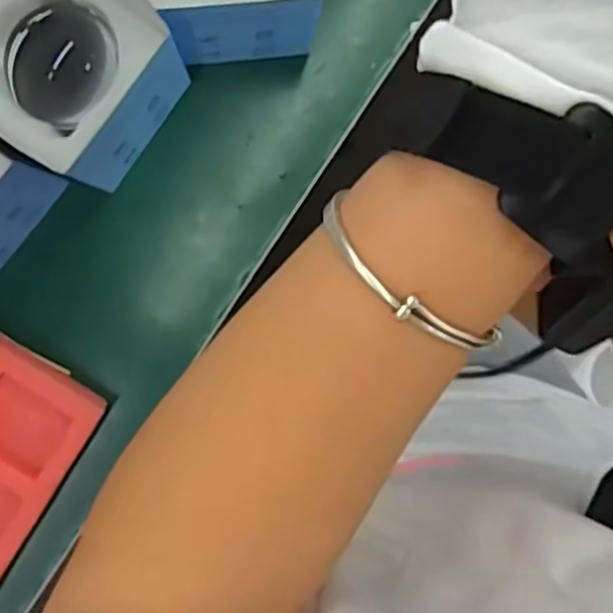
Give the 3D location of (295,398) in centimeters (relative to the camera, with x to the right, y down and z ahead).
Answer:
(-0.4, 2.7, 21.2)

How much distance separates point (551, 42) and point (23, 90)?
0.330 meters

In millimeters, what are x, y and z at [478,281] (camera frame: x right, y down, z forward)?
(44, -7, 188)

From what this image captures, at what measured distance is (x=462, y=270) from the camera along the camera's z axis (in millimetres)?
187

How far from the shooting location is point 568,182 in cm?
17.4

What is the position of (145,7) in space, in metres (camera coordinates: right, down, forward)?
(-0.088, -0.164, 0.354)

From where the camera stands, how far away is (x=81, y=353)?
1.848ft

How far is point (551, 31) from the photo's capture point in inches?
6.80

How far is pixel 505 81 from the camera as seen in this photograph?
0.581ft

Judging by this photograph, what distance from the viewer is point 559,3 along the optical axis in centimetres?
17.1

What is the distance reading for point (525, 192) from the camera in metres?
0.177

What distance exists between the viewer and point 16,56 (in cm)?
38.7

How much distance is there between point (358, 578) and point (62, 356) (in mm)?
359

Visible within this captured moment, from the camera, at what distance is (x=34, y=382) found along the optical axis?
1.582 feet
